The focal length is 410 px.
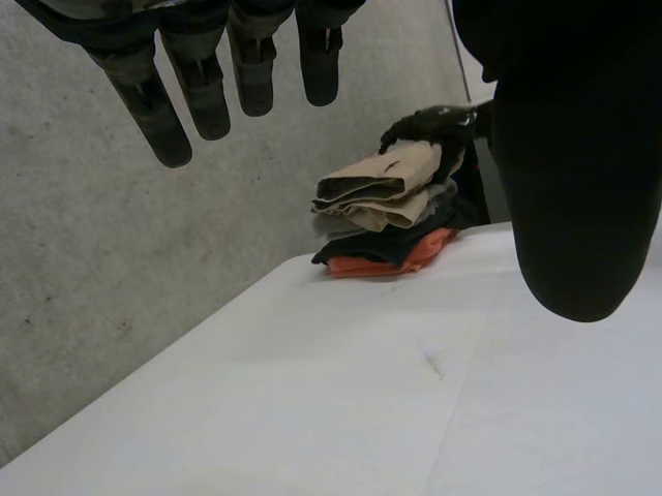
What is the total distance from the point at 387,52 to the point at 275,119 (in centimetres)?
86.5

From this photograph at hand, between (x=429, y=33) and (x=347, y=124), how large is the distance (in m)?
1.190

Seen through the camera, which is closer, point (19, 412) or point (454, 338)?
point (454, 338)

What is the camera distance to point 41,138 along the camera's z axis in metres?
0.600

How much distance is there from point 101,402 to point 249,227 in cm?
45.7

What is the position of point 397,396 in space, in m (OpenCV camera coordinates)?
(0.062, 0.138, 0.385)

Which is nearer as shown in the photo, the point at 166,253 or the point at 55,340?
the point at 55,340

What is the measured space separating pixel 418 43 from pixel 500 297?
1832 mm

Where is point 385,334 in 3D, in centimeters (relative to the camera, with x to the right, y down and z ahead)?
(6.6, 10.2, 50.1)

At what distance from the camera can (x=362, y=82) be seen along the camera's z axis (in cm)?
144.8

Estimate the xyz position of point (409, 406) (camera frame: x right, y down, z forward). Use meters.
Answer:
(0.070, 0.141, 0.367)

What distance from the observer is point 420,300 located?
21.95 inches

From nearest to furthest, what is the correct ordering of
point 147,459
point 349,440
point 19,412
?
point 349,440 < point 147,459 < point 19,412

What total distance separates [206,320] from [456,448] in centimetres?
58.8

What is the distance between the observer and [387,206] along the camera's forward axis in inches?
23.69

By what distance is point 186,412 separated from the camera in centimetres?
48.1

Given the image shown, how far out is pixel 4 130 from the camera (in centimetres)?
56.4

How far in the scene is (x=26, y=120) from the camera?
0.586 meters

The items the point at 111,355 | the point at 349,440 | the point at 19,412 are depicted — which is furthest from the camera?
the point at 111,355

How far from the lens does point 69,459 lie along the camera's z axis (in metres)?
0.477

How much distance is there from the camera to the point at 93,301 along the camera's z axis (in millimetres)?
634

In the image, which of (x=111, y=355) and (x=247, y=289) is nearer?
(x=111, y=355)

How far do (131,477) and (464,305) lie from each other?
0.411 m
